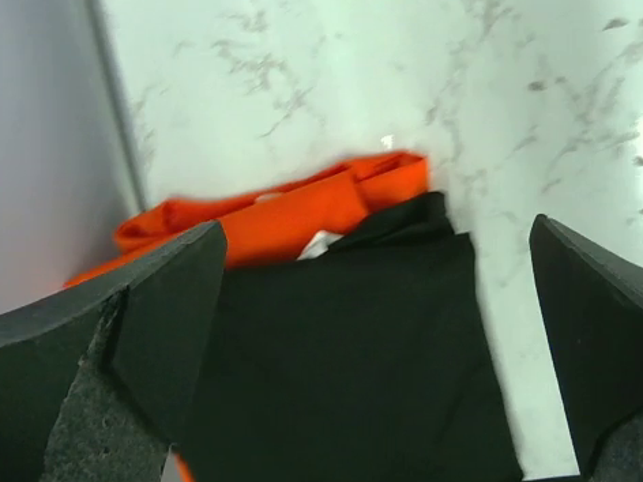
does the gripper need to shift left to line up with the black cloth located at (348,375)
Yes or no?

yes

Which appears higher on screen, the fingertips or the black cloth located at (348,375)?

In the camera image, the fingertips appear higher than the black cloth located at (348,375).

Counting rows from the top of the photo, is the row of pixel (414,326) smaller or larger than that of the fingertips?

The row number is larger for pixel (414,326).

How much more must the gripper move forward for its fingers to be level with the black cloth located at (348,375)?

42 mm ahead.

